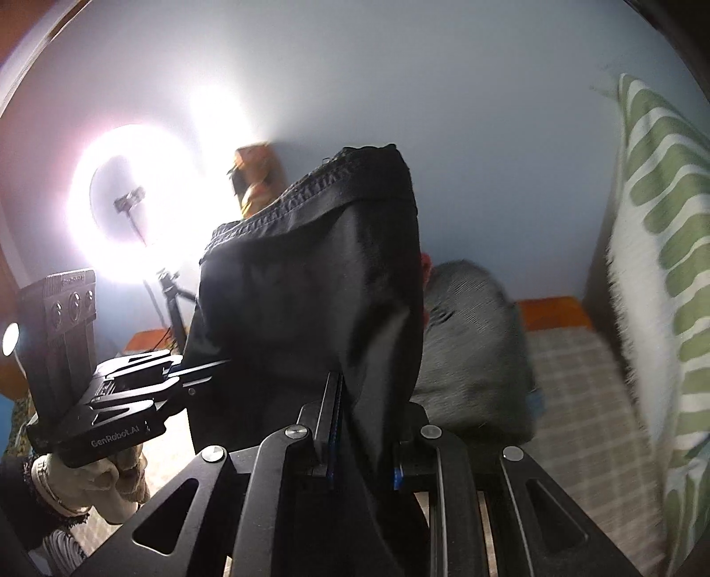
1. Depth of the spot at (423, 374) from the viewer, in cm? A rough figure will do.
About 24 cm
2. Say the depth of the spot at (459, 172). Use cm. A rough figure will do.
About 31 cm
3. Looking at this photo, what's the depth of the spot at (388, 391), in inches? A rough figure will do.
About 3 in
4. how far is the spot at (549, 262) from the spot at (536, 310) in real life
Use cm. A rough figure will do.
About 9 cm
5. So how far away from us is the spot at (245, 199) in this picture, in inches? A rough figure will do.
About 12 in
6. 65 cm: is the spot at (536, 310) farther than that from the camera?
No
